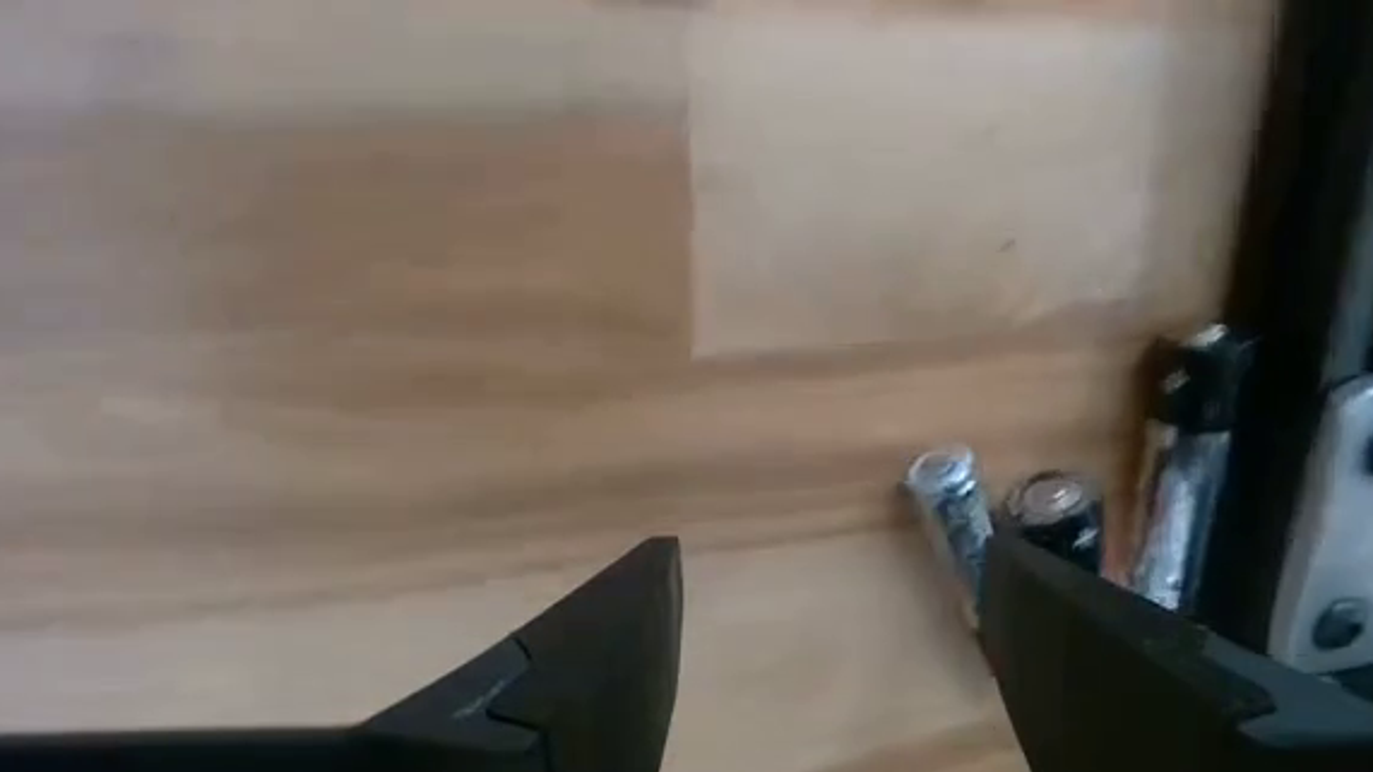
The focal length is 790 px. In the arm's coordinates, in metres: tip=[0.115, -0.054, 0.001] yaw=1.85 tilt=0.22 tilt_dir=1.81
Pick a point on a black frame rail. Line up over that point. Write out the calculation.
Black frame rail: at (1333, 217)
Where the gripper would land: (814, 517)
Error right in the picture ≈ 0.076 m
Error up in the picture ≈ 0.045 m
Picture right, in the arm's axes = (cos(yaw), sin(yaw)) = (cos(1.85), sin(1.85)) = (-0.276, 0.961)
Picture up, in the arm's axes = (-sin(yaw), cos(yaw)) = (-0.961, -0.276)
Move = error right × picture right + error up × picture up = 0.076 × (-0.276, 0.961) + 0.045 × (-0.961, -0.276) = (-0.064, 0.061) m
Target = tip + move = (0.115, -0.054) + (-0.064, 0.061) = (0.051, 0.007) m
Length of the move = √((-0.064)² + 0.061²) = 0.088 m
Lined up before the move (within 0.02 m)? 0.088 ≥ 0.02, so no
